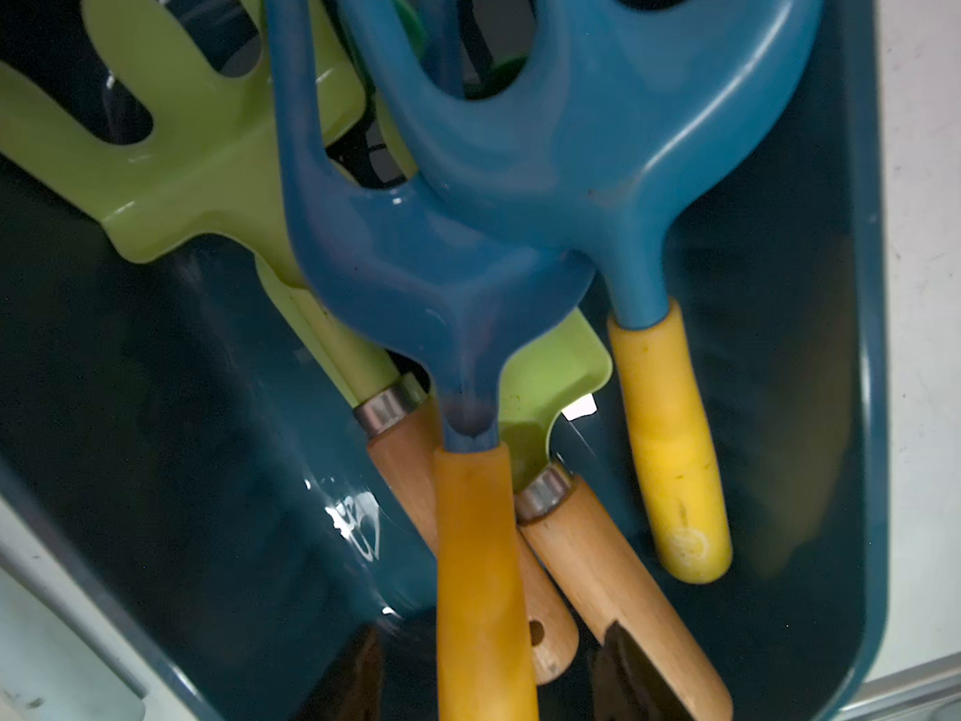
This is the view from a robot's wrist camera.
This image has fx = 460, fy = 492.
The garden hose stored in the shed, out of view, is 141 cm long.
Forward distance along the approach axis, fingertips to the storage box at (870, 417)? 0.019 metres.
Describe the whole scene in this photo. A dark blue-green plastic bin holds several small garden tools. Some are blue with yellow handles, and others are light green with wooden handles and metal collars. The bin sits on a pale surface, and two dark gripper fingers show at the bottom edge.
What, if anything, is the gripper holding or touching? Possibly the yellow handle between its fingers
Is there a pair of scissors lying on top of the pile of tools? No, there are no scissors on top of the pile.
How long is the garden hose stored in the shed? 141 cm
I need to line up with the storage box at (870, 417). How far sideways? Right by 0.079 metres.
